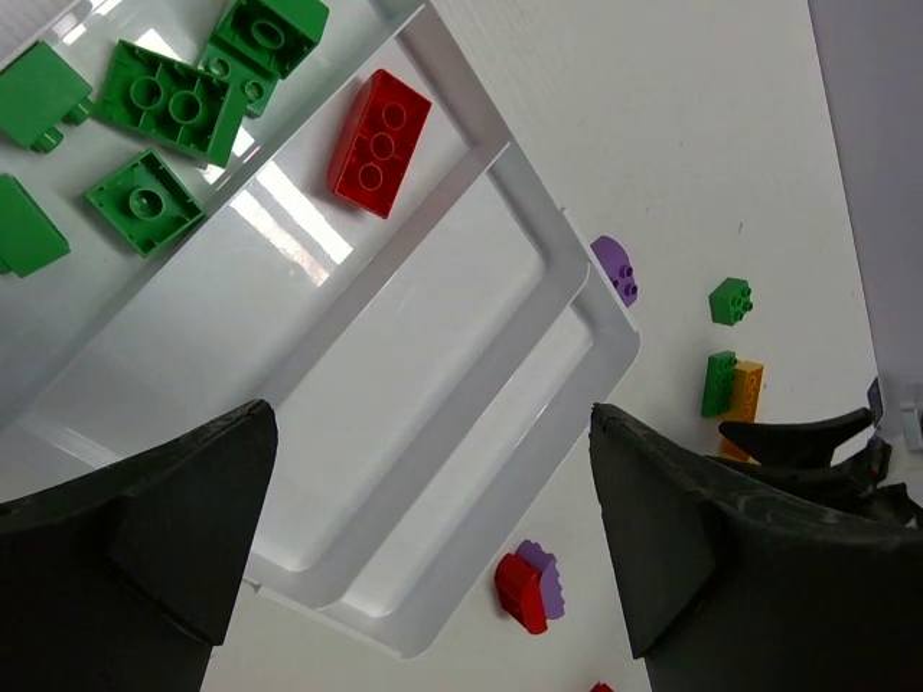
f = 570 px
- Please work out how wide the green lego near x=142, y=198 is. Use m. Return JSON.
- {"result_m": 0.03}
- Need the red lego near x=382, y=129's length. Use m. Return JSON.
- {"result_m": 0.06}
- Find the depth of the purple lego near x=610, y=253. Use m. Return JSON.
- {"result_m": 0.41}
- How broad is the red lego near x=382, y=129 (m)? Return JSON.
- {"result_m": 0.04}
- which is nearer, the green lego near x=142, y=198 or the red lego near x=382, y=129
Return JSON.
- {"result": "green lego"}
